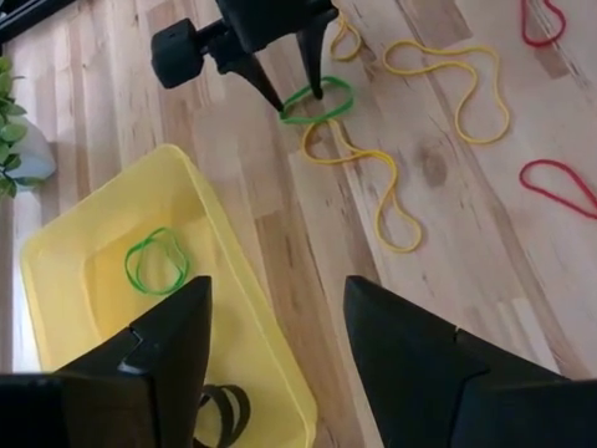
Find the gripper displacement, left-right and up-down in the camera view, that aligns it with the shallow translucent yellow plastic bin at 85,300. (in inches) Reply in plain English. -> The horizontal and vertical correction to target the shallow translucent yellow plastic bin at 85,300 is 7.0 inches to the left and 6.0 inches down.
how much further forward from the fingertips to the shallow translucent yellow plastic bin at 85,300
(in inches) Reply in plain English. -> Projected onto the approach axis, the distance from the fingertips to the shallow translucent yellow plastic bin at 85,300 comes to 10.2 inches.
